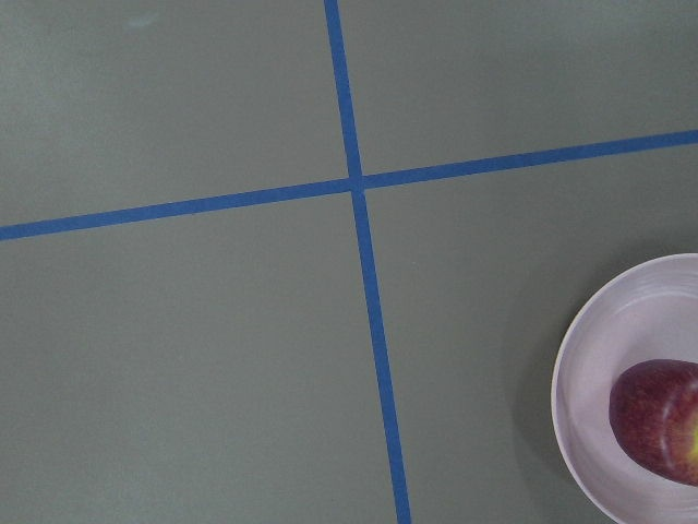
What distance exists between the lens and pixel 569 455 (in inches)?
13.62

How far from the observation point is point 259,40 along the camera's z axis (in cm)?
37.7

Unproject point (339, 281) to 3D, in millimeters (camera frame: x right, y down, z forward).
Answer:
(-7, 12, 374)

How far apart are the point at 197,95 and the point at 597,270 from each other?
0.323m

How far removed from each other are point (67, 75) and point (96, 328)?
189 mm

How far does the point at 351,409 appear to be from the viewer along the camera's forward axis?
0.372 metres

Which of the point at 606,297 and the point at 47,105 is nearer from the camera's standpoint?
the point at 606,297

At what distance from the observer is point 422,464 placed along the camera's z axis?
371 millimetres

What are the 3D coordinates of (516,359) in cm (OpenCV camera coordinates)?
(12.3, 7.0, 37.2)

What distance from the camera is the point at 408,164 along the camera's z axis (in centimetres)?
37.6

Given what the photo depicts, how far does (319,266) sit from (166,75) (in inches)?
7.17

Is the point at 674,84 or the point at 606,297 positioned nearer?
the point at 606,297

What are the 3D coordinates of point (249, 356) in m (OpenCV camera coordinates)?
(-0.073, 0.068, 0.372)

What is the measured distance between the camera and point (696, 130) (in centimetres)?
37.6

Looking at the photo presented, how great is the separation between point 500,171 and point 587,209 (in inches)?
2.76

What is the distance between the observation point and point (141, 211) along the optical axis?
1.227 feet

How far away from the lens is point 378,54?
0.377m

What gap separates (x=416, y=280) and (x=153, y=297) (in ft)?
0.637

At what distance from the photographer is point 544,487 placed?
37.0 centimetres

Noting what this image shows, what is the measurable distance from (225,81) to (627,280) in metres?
0.321

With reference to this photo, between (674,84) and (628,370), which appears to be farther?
(674,84)
